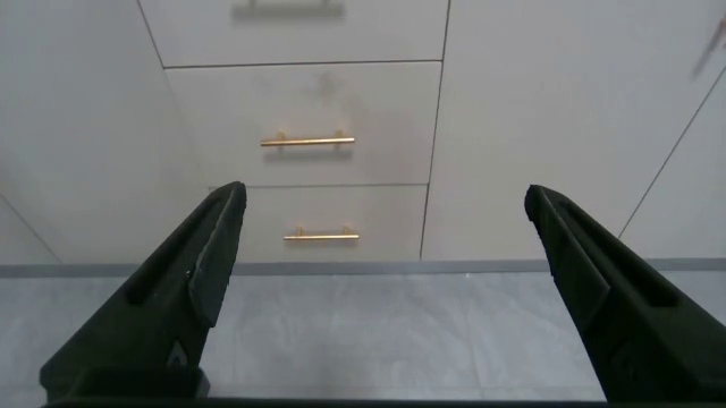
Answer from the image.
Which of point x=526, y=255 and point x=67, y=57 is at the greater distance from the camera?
point x=526, y=255
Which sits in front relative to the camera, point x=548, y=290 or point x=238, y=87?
point x=238, y=87
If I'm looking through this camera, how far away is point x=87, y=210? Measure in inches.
about 29.5 inches
